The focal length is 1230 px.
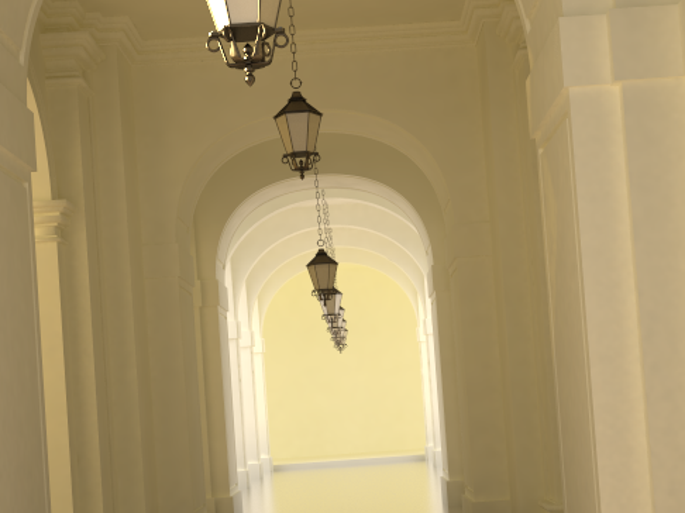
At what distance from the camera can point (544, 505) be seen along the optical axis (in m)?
14.0

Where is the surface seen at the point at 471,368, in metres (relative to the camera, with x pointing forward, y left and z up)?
(15.77, -1.66, -1.45)

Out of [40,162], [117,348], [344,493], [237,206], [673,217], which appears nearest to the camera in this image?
[673,217]

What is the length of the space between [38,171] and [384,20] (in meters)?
4.84

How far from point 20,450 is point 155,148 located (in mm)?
8600

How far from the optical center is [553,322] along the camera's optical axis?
338 inches

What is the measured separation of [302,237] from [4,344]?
2576 centimetres

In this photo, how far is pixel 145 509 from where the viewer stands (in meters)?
14.7

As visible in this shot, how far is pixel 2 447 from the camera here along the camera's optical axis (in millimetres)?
7591

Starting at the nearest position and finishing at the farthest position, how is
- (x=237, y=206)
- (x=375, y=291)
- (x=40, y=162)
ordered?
(x=40, y=162) < (x=237, y=206) < (x=375, y=291)

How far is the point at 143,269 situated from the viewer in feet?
52.2

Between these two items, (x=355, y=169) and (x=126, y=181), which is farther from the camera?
(x=355, y=169)

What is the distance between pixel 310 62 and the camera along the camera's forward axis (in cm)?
1627

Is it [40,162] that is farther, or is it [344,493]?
[344,493]

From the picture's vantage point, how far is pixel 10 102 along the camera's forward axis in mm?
8399

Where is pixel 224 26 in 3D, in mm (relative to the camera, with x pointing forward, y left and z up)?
(5822, 540, 1054)

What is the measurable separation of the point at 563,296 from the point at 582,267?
77 cm

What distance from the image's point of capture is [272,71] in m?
16.3

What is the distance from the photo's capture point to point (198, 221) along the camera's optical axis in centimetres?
2061

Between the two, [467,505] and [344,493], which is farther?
[344,493]

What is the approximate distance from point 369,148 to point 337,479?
38.0 feet

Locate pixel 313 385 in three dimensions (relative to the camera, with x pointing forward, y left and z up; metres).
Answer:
(42.32, 0.99, -4.45)

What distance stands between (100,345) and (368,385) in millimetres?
28216
